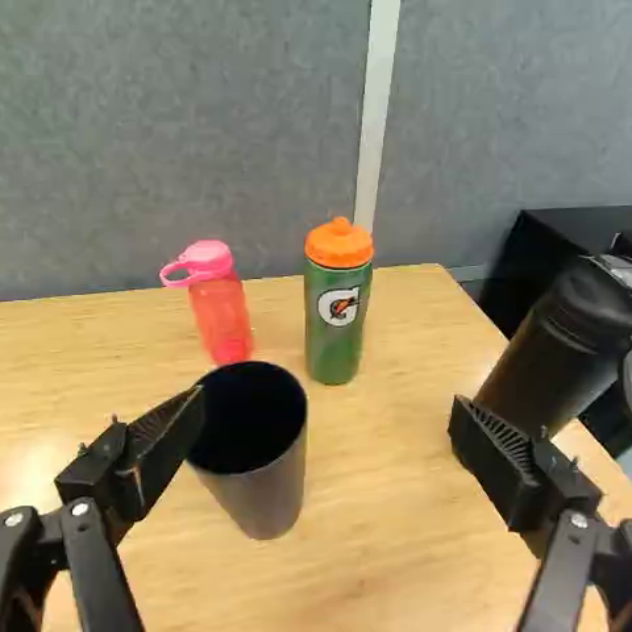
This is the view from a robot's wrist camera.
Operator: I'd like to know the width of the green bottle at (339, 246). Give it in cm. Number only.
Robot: 7.0
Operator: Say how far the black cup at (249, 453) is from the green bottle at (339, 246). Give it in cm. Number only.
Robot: 21.9
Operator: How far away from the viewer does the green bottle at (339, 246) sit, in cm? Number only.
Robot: 30.7
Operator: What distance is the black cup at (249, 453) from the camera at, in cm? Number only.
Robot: 30.4
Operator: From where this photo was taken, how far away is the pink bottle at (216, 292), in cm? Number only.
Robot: 37.3
